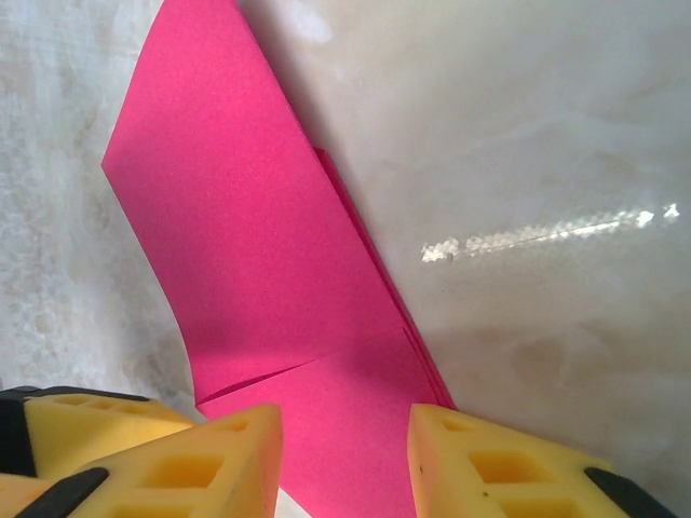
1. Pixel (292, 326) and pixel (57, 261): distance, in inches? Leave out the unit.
8.6
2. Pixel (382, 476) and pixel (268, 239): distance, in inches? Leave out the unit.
2.6
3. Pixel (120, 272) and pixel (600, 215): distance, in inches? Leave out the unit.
7.6
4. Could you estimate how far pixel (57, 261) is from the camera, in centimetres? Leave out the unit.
25.8
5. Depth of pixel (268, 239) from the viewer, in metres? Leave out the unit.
0.114
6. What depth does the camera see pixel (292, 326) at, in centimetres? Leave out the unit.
11.4
